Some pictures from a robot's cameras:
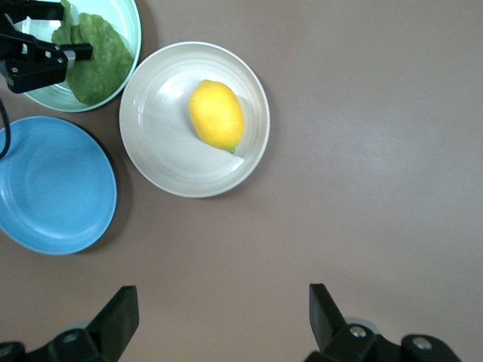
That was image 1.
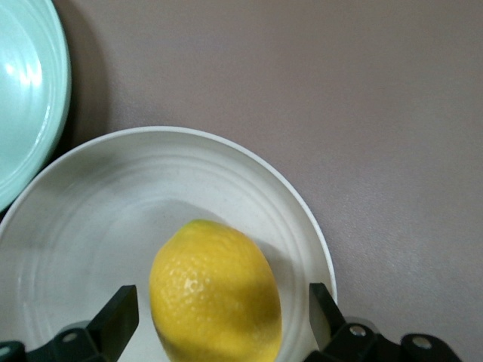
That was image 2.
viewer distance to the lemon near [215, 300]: 12cm
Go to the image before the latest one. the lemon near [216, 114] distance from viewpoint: 34cm
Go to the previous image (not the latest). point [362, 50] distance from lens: 37cm
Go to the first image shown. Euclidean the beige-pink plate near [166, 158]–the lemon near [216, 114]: 11cm
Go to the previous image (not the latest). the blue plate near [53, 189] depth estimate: 43cm
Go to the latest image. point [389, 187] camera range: 19cm
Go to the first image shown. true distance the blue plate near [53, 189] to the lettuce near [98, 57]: 20cm
